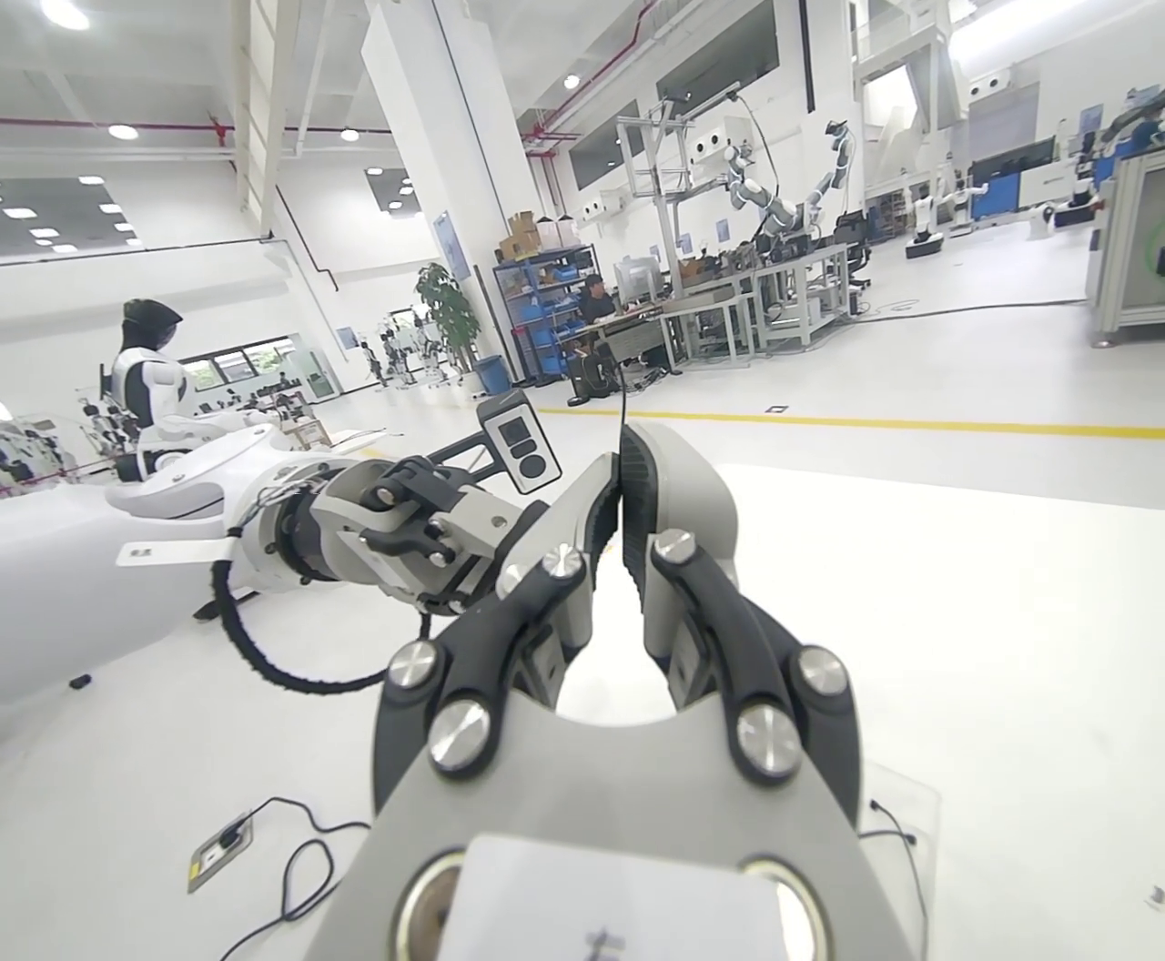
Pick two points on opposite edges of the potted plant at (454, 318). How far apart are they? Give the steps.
Physical size ~ 134.8 cm
Opposite edges: (426, 266), (475, 358)
Apparent size = sqrt((475 - 426)**2 + (358 - 266)**2) = 104 px
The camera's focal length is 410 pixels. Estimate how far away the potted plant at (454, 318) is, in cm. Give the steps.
Distance = focal length * physical size / apparent size = 410 * 134.8 / 104 = 531.4 cm
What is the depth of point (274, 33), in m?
4.30
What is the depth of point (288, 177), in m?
5.95
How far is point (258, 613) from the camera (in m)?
2.04
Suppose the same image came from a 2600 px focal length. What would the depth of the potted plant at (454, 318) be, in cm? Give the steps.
Distance = focal length * physical size / apparent size = 2600 * 134.8 / 104 = 3370.0 cm
